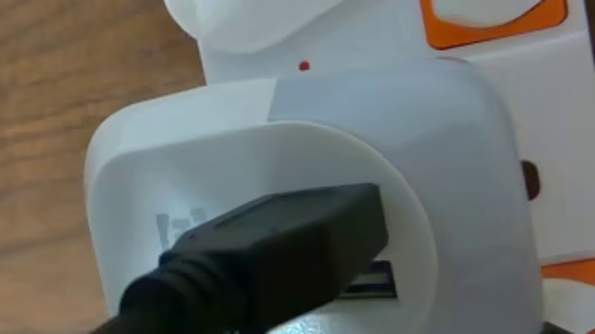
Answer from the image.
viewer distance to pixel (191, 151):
3.2 inches
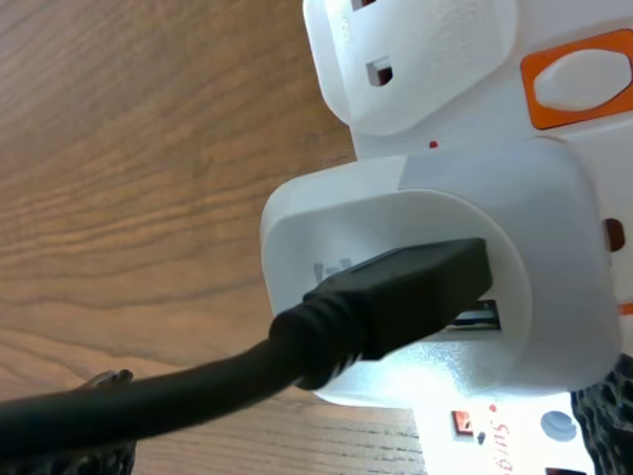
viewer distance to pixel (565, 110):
3.5 inches
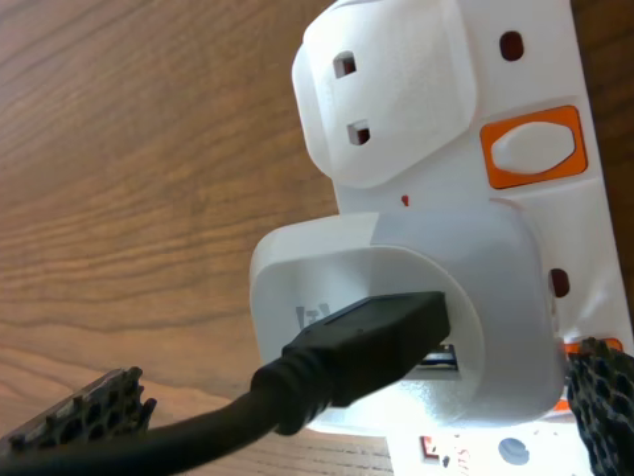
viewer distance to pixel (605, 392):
3.1 inches
